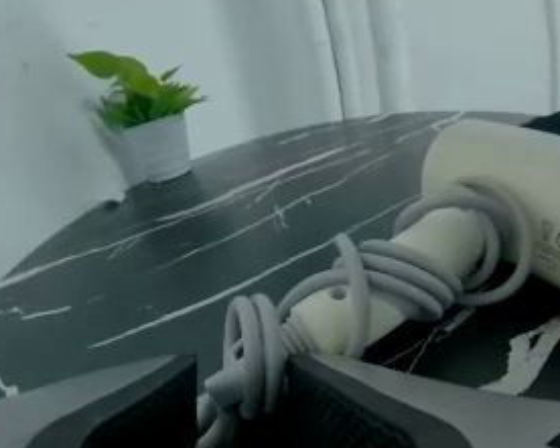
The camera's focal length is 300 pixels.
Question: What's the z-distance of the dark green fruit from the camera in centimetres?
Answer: can't see any dark green fruit

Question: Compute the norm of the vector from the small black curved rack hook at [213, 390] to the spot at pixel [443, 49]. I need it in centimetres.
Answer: not in this picture

